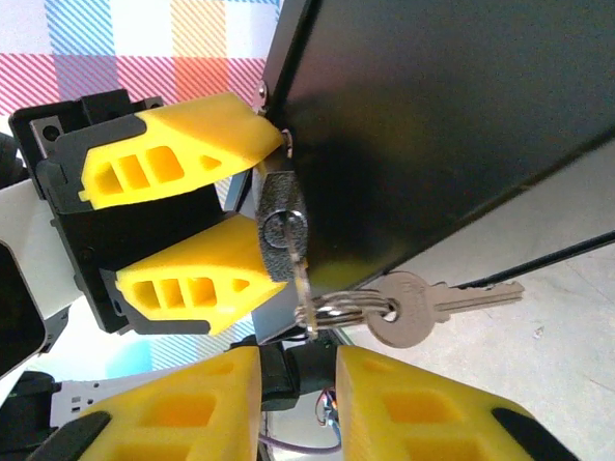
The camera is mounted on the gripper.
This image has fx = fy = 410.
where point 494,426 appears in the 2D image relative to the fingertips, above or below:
below
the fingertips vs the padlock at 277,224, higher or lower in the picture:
lower
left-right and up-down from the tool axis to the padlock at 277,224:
left: 0.5 cm; up: 2.3 cm
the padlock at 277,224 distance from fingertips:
3.5 cm
